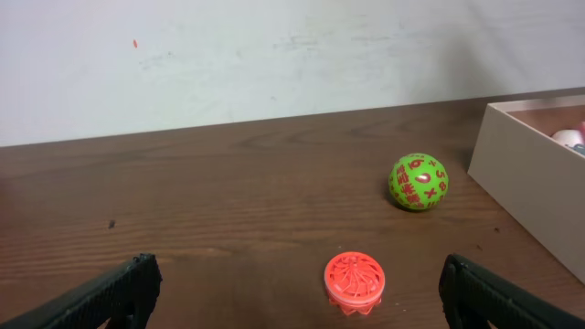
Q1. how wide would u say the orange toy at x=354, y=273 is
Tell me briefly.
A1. Edge to edge, the orange toy at x=354, y=273 spans 50 millimeters.

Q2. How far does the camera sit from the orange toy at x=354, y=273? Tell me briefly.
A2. From the viewpoint of this photo, the orange toy at x=354, y=273 is 260 millimeters away.

